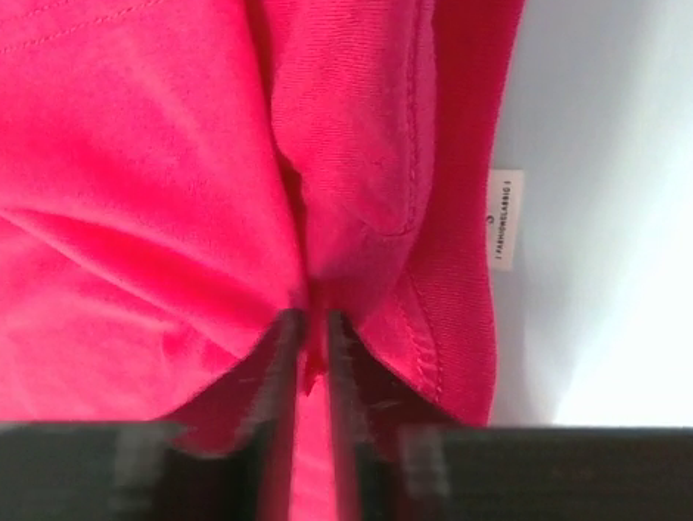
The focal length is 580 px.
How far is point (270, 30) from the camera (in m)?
0.130
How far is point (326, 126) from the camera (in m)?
0.121
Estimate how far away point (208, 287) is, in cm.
16.8
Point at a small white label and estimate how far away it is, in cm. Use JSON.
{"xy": [505, 219], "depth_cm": 13.5}
